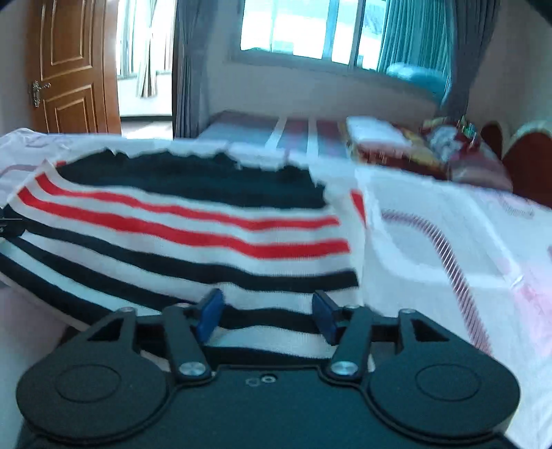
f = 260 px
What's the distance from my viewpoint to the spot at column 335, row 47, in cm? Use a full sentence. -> Along the camera's viewing axis, the spot at column 335, row 47 is 138.2 centimetres out.
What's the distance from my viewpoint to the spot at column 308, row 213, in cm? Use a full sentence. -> Along the camera's viewing axis, the spot at column 308, row 213 is 25.6 centimetres out.
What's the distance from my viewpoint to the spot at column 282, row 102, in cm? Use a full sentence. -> Along the camera's viewing axis, the spot at column 282, row 102 is 158.2 centimetres out.
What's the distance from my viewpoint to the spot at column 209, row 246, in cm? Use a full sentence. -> Along the camera's viewing axis, the spot at column 209, row 246 is 21.1 centimetres out.
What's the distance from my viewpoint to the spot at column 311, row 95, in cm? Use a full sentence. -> Along the camera's viewing axis, the spot at column 311, row 95 is 153.4 centimetres out.
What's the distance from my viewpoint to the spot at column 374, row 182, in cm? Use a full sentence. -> Along the camera's viewing axis, the spot at column 374, row 182 is 35.4 centimetres out.
